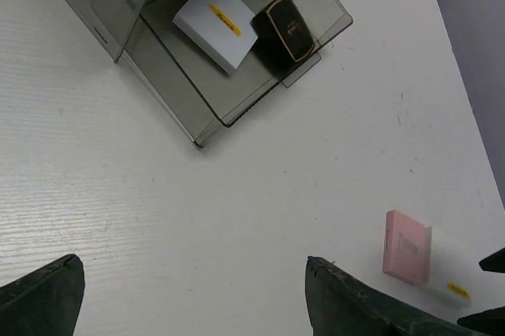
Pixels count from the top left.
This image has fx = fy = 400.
Input: my fingertips and the black square compact near (287, 34): how far apart, in mm? A rough figure will do.
Output: Approximately 339 mm.
